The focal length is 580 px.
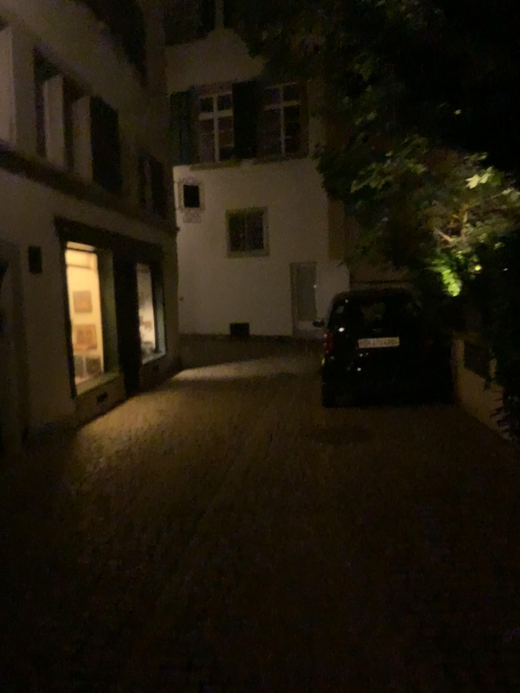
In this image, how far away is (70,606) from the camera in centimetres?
290

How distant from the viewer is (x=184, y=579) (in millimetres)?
3191

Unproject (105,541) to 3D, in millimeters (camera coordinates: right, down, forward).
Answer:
(-963, 1274, 3666)

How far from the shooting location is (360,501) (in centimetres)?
416

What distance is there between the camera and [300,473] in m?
4.83

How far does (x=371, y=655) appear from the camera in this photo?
8.01ft

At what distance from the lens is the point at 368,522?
378 centimetres

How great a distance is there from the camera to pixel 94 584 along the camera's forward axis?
123 inches

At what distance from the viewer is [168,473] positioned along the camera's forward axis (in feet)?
16.2

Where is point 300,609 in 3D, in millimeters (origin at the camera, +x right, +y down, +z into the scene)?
(202, 1305, 2816)

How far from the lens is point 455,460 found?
4.94 m

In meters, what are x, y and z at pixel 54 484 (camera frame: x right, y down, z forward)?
(-1.63, 1.16, 4.65)

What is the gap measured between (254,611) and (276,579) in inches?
12.7

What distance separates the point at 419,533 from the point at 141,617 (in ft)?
5.70
